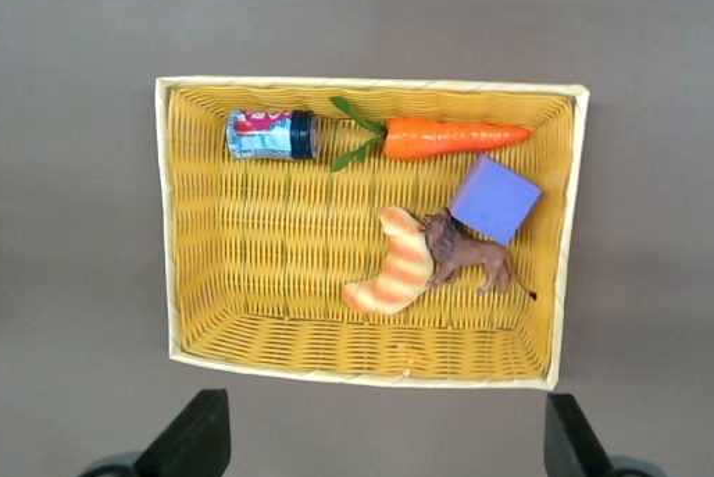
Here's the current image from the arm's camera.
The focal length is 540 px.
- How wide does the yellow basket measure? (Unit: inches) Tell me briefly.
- About 14.9 inches across.
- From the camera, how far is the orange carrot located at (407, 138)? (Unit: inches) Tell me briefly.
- Estimated at 20.0 inches.
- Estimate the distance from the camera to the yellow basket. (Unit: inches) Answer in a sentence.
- I'd estimate 22.2 inches.
